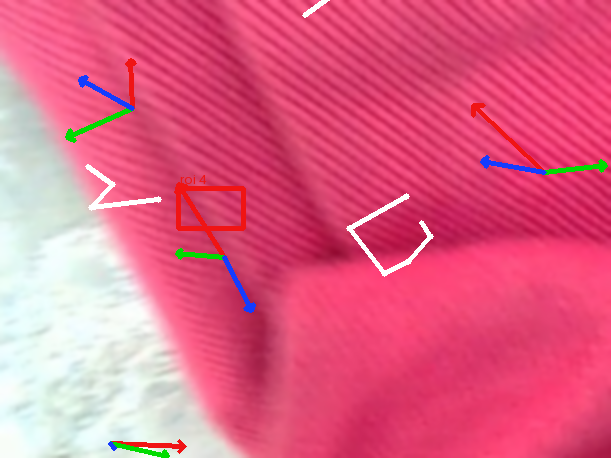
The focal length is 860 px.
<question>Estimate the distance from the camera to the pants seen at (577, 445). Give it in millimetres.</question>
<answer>Roughly 94 millimetres.</answer>
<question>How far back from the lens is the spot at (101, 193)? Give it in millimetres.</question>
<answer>Roughly 121 millimetres.</answer>
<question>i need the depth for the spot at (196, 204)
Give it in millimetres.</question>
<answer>Roughly 118 millimetres.</answer>
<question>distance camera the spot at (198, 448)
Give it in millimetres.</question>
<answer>Roughly 141 millimetres.</answer>
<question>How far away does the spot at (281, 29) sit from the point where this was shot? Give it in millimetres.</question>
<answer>Roughly 106 millimetres.</answer>
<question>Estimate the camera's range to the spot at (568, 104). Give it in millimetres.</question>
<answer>Roughly 103 millimetres.</answer>
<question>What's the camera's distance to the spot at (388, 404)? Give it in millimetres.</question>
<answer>Roughly 107 millimetres.</answer>
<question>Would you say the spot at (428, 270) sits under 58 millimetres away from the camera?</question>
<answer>No.</answer>
